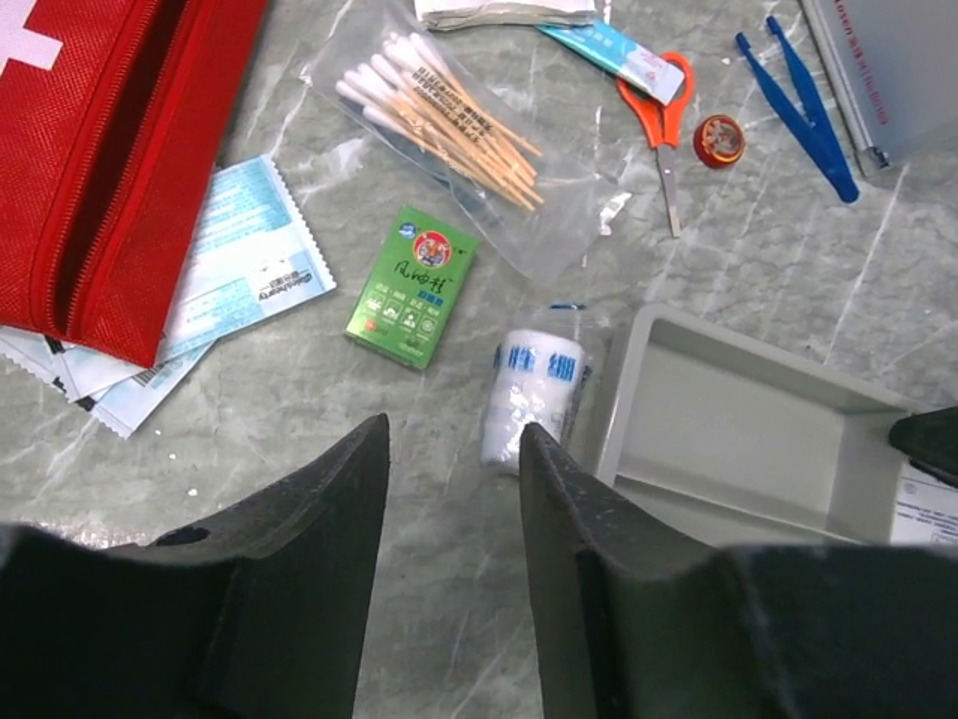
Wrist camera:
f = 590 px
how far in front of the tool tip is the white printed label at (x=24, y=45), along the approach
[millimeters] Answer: 118 mm
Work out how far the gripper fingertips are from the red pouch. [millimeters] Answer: 166 mm
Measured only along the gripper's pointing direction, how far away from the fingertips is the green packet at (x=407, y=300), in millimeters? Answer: 85 mm
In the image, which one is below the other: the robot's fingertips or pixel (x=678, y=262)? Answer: the robot's fingertips
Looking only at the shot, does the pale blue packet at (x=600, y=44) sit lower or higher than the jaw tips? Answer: higher
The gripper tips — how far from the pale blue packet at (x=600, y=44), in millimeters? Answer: 221 mm
